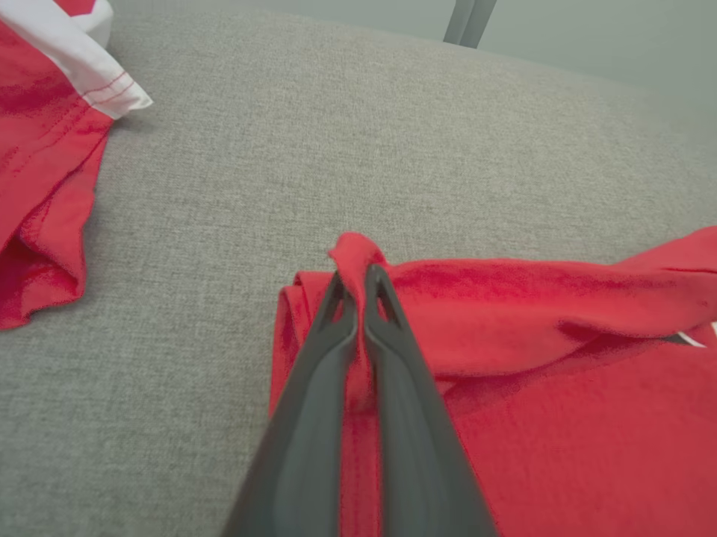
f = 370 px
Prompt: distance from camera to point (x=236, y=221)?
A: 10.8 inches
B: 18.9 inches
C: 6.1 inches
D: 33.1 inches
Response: C

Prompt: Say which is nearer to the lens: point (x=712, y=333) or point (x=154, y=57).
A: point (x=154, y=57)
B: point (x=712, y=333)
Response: B

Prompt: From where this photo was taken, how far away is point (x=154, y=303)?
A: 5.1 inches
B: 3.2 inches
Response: A

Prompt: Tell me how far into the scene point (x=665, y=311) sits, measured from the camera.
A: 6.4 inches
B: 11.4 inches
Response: A

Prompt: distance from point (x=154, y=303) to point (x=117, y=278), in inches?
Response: 0.7 inches

